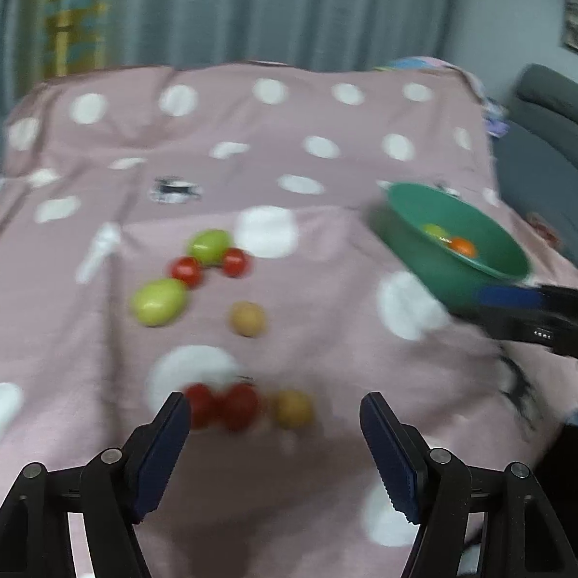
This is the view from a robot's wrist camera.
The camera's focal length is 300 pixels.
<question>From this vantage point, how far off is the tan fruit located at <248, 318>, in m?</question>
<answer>0.228 metres</answer>
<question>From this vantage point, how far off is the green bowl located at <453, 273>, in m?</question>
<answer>0.241 metres</answer>
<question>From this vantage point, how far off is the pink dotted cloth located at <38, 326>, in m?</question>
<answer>0.207 metres</answer>
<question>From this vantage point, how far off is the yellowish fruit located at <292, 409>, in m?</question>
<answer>0.178 metres</answer>
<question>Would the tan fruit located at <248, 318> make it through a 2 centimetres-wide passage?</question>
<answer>nope</answer>
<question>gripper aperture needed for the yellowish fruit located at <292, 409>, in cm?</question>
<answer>2.8 centimetres</answer>
